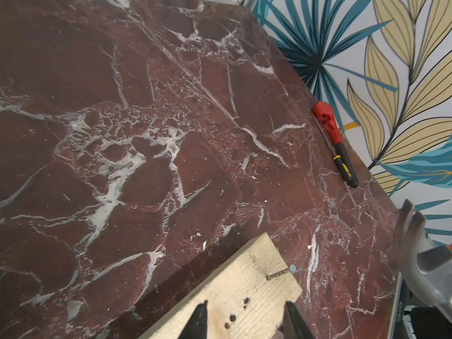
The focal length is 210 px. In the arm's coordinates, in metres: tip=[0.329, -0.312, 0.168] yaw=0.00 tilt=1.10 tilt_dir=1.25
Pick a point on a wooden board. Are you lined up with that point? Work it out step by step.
Wooden board: at (237, 282)
Spot straight below the gripper: (174, 317)
Gap right in the picture ≈ 0.059 m
Gap up in the picture ≈ 0.030 m
Picture right, in the arm's axes = (cos(yaw), sin(yaw)) = (cos(0.00), sin(0.00)) = (1.000, 0.000)
Picture up, in the arm's axes = (-sin(yaw), cos(yaw)) = (0.000, 1.000)
Move = gap right * picture right + gap up * picture up = 0.059 * (1.000, 0.000) + 0.030 * (0.000, 1.000) = (0.059, 0.030) m
Target = tip + move = (0.329, -0.312) + (0.059, 0.030) = (0.388, -0.282) m
Length of the move = sqrt(0.059^2 + 0.030^2) = 0.066 m
Lined up (within 0.02 m)? 0.066 >= 0.02, so no
